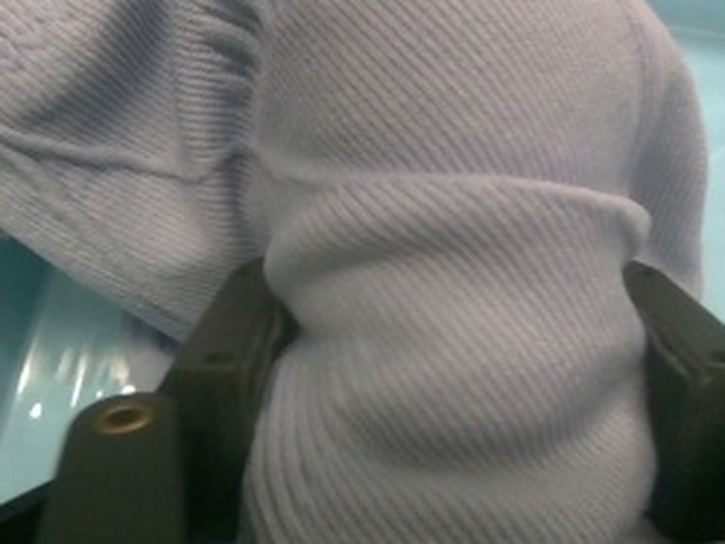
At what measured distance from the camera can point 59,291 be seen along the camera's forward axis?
0.424 ft

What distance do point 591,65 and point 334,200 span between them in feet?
0.101

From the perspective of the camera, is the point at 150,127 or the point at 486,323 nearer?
the point at 486,323

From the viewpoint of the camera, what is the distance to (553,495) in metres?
0.062

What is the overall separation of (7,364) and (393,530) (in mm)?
91

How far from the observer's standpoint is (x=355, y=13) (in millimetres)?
62

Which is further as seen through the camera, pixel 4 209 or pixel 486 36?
pixel 4 209

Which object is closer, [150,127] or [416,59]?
[416,59]

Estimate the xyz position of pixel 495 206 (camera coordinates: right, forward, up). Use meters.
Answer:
(0.013, 0.061, 0.006)

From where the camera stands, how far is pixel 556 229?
2.49 inches

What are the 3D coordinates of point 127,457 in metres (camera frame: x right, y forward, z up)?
(-0.022, 0.059, -0.017)

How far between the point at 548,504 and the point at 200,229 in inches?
2.17

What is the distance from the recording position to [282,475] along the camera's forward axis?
65 millimetres

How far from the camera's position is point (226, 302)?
0.264 feet

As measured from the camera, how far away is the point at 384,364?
62mm

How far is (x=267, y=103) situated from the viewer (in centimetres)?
7.2
